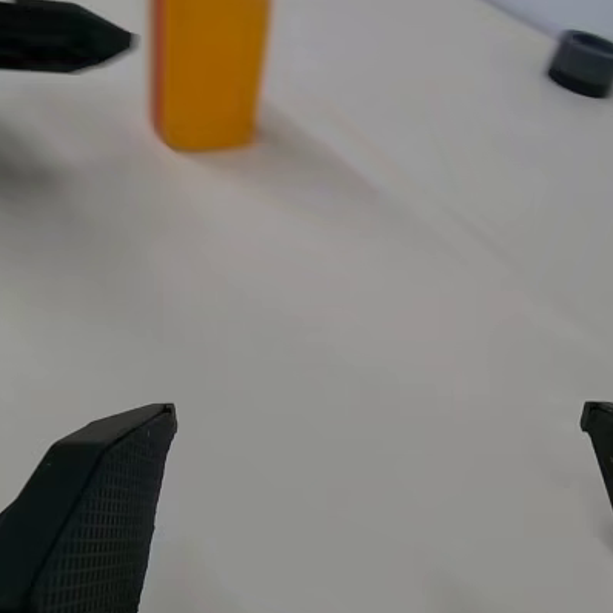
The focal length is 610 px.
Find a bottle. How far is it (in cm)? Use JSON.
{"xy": [208, 53], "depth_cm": 32.0}
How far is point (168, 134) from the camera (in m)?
0.350
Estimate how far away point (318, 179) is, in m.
0.366
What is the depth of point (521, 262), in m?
0.347
